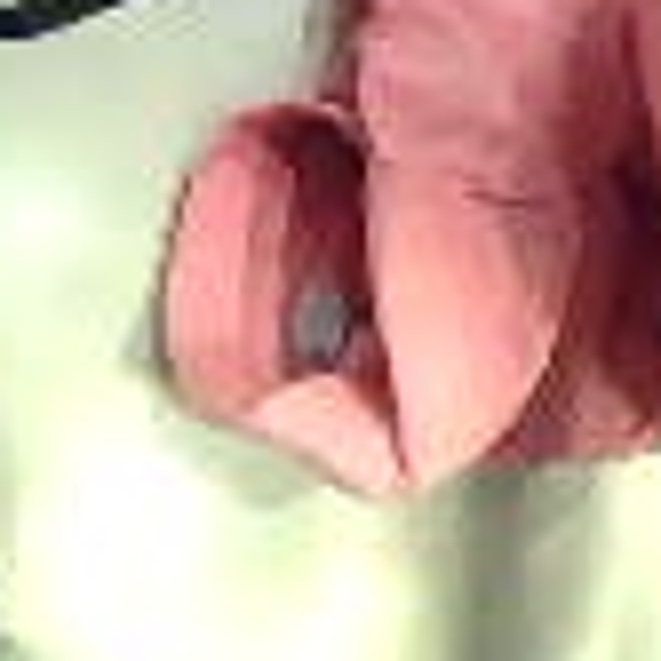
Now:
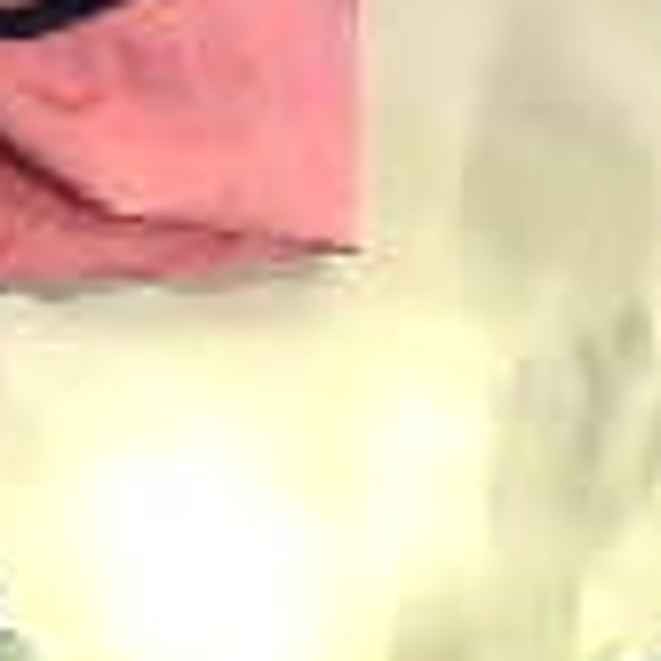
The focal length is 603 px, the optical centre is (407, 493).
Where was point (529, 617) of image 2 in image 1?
out of view
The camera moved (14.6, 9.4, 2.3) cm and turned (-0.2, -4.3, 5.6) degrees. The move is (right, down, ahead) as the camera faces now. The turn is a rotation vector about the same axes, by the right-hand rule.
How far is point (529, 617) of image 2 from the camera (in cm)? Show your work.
Match in image 1: out of view, so can't triangulate
Estimated depth ~ 43.1 cm
